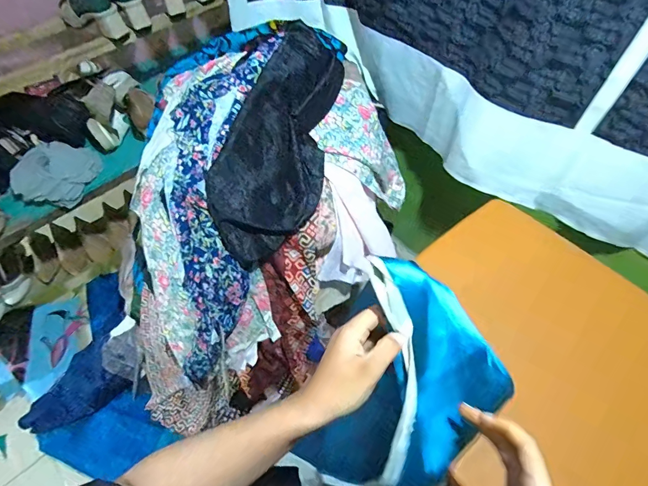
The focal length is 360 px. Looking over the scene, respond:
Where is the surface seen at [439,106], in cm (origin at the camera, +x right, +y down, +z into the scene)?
(29.4, -34.6, 92.5)

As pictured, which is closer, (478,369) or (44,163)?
(478,369)

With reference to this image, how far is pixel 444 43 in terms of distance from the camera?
32.03 inches

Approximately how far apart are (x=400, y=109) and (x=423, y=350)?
2.760 feet

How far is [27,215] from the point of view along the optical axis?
92.7 cm

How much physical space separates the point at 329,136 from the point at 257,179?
201 mm

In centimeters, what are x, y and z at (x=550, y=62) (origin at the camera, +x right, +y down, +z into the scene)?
(40.1, -31.9, 64.4)

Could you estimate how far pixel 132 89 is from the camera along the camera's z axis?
1.04m

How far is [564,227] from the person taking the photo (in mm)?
908

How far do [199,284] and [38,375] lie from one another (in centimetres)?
101.2

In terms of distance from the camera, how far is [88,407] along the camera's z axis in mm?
1154

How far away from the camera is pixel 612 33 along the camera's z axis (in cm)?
56.9

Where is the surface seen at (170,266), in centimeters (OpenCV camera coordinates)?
(-31.5, 4.8, 74.5)

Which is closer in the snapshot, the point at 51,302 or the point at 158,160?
the point at 158,160

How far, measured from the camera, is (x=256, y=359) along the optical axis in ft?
2.97

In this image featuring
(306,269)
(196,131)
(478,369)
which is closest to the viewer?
(478,369)

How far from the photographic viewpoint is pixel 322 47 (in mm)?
797

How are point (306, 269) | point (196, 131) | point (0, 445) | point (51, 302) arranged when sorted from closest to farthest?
point (196, 131) → point (306, 269) → point (0, 445) → point (51, 302)

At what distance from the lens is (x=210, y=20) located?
4.361 feet

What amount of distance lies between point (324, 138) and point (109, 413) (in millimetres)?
1101

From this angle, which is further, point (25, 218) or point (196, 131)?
point (25, 218)

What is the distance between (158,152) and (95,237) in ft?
2.94

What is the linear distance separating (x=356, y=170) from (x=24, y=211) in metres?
0.84
